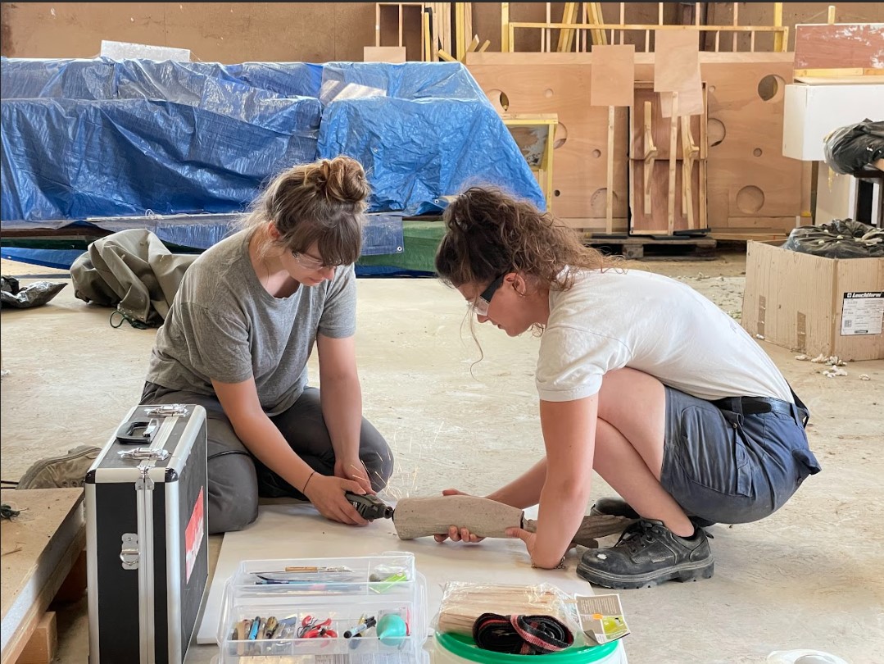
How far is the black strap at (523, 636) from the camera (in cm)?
152.8
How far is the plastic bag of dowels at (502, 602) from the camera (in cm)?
163.4
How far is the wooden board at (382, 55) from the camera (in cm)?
686.3
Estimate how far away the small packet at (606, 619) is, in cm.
162.0
